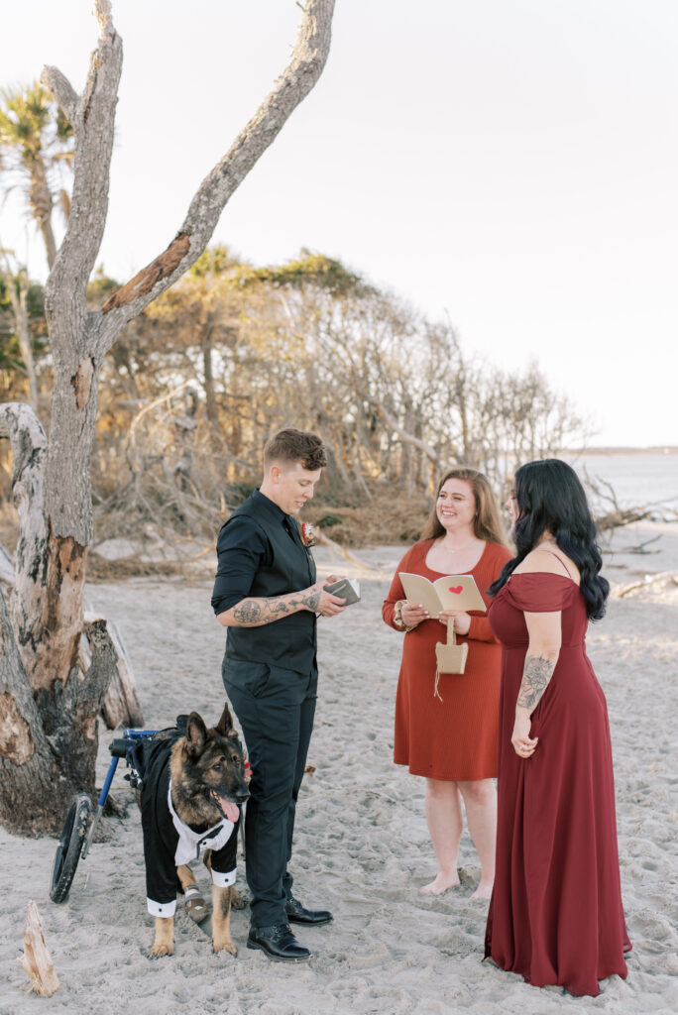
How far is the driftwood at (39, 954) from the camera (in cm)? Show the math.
Opposite edges: (27, 904), (52, 995)
Real size ≈ 34.2 cm
Apparent size = sqrt((52 - 27)^2 + (995 - 904)^2) = 94 px
Focal length ≈ 830 px
Distance from the camera = focal length * real size / apparent size = 830 * 34.2 / 94 = 302.0 cm
